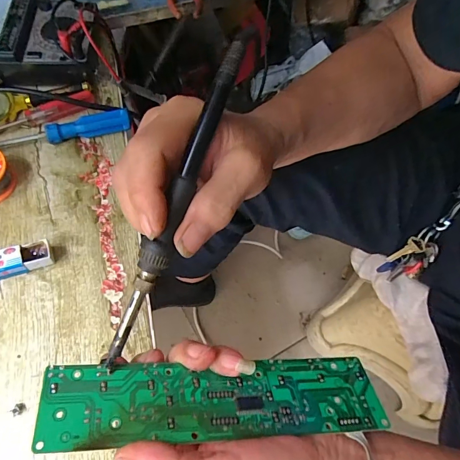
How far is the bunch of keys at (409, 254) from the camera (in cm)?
46.6
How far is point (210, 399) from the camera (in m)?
0.216
